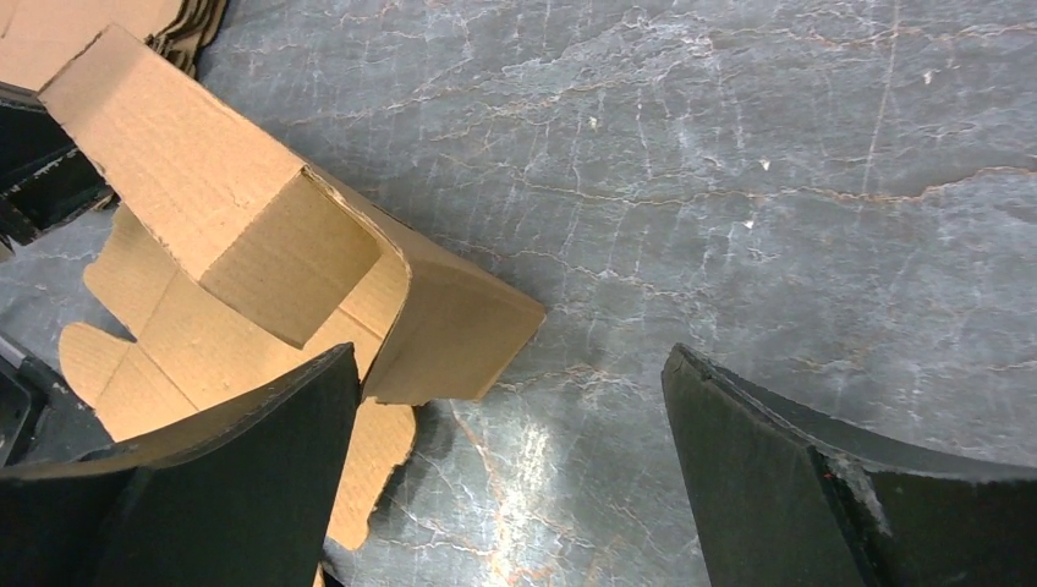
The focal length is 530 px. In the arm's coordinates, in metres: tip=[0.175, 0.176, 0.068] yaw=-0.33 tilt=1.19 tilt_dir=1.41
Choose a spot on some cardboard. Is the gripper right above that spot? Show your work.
Cardboard: pixel (275, 237)
Where the gripper would land: (577, 378)
Offset right in the picture ≈ -0.064 m
Offset up in the picture ≈ 0.035 m
Picture right, in the arm's axes = (cos(yaw), sin(yaw)) = (cos(-0.33), sin(-0.33)) = (0.946, -0.324)
Picture up, in the arm's axes = (-sin(yaw), cos(yaw)) = (0.324, 0.946)
Move = offset right · picture right + offset up · picture up = -0.064 · (0.946, -0.324) + 0.035 · (0.324, 0.946) = (-0.049, 0.054) m
New position = tip + move = (0.175, 0.176) + (-0.049, 0.054) = (0.126, 0.230) m
Distance to move = √((-0.049)² + 0.054²) = 0.073 m
Lined up (within 0.02 m)? 0.073 ≥ 0.02, so no
